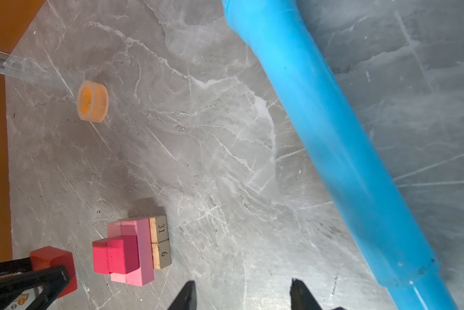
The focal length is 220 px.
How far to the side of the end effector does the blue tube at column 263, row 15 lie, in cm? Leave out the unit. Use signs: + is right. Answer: +1.3
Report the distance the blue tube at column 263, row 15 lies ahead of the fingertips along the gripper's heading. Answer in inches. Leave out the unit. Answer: 3.8
